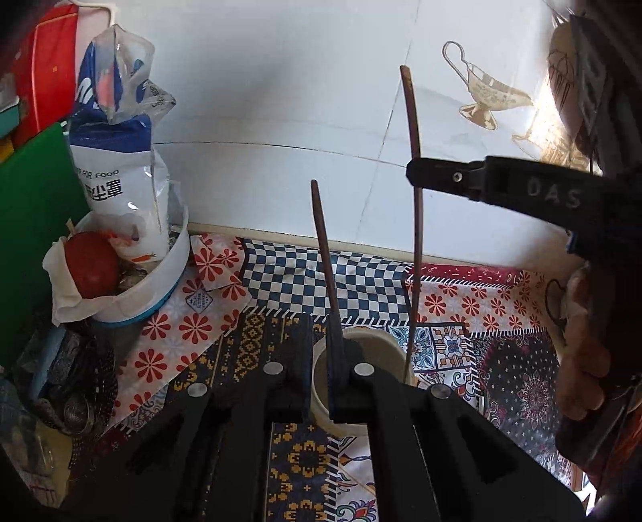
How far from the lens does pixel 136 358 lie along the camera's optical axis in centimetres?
20.4

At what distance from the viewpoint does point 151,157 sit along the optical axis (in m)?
0.145

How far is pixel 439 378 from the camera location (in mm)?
262

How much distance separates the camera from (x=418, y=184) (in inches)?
4.69

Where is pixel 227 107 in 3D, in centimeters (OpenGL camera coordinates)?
(-9.8, 15.8, -20.9)

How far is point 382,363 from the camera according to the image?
0.195 m

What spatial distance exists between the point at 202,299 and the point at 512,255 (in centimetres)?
49.1

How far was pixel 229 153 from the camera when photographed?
25.0 cm

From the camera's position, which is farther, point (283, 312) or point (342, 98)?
point (283, 312)

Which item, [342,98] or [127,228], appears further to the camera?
[342,98]

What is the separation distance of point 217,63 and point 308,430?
384 mm

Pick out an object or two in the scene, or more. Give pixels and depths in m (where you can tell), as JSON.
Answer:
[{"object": "green board", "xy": [32, 225]}, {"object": "white bowl", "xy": [173, 273], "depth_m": 0.228}, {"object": "white cup", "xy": [380, 341], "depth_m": 0.196}, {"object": "brown chopstick", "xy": [321, 240]}]

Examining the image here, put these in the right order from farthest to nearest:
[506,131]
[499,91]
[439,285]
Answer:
[439,285]
[506,131]
[499,91]

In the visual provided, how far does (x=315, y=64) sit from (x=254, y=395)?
0.820ft

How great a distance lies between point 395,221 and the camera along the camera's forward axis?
31.0 cm

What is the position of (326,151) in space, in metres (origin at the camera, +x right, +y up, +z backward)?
(0.005, 0.115, -0.248)

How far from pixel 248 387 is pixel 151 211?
0.604ft

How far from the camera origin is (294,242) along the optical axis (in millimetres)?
329
